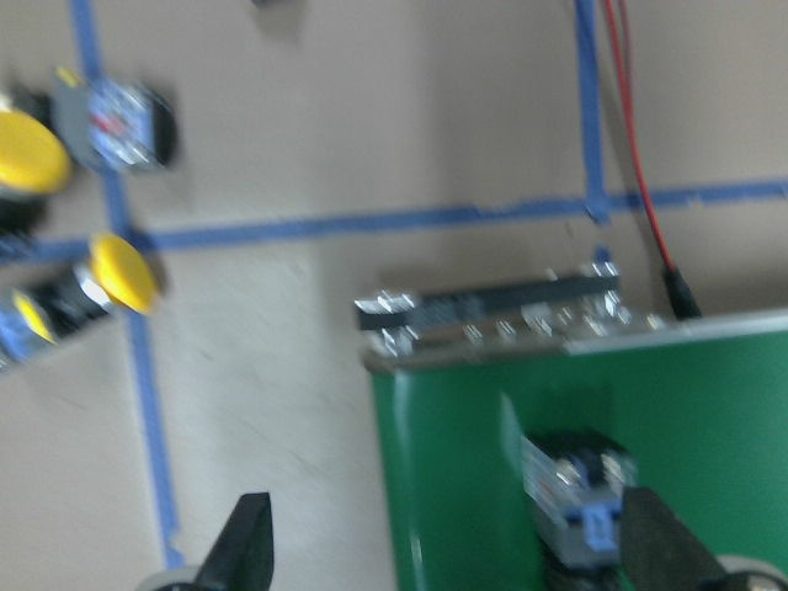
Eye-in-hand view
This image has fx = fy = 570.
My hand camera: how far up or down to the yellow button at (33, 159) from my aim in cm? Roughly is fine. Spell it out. up: ten centimetres
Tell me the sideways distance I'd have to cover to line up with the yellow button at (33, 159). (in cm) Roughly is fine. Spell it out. left: sixteen centimetres
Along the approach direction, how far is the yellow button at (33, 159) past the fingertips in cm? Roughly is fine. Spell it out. eight centimetres
